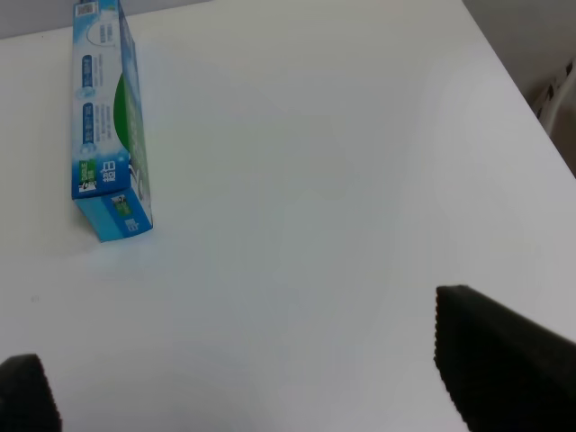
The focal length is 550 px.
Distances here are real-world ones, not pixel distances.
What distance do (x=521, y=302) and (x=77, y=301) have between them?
28.6 centimetres

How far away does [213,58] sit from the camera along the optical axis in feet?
1.674

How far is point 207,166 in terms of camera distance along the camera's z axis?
42.9 centimetres

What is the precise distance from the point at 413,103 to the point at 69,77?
305mm

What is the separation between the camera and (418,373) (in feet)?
1.071

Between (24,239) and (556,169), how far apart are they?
1.293ft

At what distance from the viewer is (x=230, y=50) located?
1.697ft

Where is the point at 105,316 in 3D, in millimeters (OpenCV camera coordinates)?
(-117, 64, 351)

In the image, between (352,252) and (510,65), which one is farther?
(510,65)

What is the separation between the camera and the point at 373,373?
0.327 metres

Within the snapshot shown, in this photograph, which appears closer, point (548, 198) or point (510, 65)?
point (548, 198)

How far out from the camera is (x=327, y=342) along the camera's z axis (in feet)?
1.112

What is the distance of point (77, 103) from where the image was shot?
1.308ft

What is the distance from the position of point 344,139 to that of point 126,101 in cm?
17.0

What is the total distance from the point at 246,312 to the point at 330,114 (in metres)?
0.195

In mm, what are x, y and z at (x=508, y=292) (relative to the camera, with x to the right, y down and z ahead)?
(142, 50, 359)

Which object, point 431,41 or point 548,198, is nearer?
point 548,198

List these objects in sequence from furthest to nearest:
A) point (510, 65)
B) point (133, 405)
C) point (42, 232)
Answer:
point (510, 65) > point (42, 232) > point (133, 405)

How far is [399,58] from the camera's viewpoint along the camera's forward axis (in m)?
0.506

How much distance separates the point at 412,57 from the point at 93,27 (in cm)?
27.8

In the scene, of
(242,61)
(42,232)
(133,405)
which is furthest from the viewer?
(242,61)

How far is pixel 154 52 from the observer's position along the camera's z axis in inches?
20.34

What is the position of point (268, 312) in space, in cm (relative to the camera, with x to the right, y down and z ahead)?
(-1.4, 6.2, 35.1)
